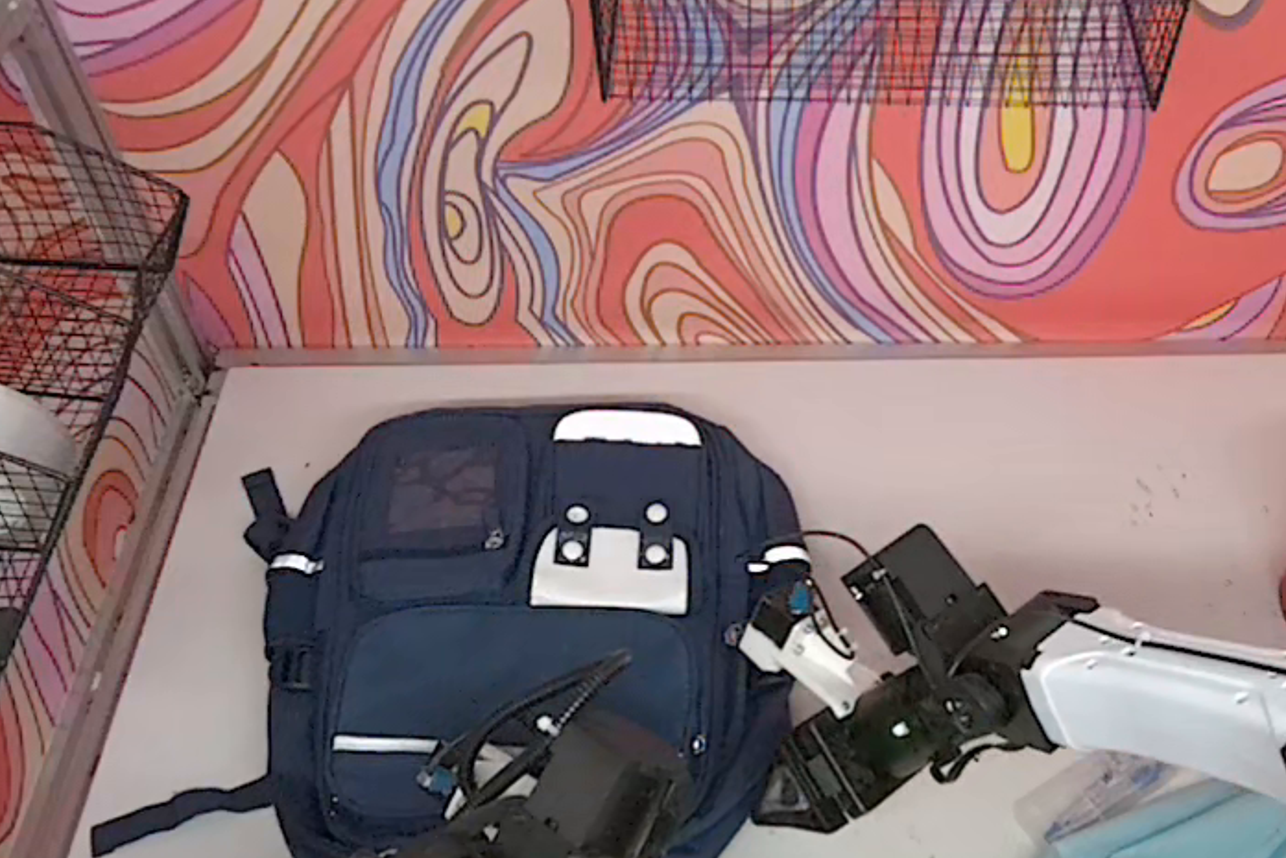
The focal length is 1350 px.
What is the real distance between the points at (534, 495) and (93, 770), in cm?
36.7
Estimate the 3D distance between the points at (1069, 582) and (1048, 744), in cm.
38.1
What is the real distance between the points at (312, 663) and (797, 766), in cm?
36.0
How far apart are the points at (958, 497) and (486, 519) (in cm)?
39.0
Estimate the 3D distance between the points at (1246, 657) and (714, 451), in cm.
54.4
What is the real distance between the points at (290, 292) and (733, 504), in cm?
48.6
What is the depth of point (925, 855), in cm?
92.9
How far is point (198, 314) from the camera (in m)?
1.23
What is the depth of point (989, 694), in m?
0.71
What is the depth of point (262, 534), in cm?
107.6
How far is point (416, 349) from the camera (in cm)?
127.1
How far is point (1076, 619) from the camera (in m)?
0.71
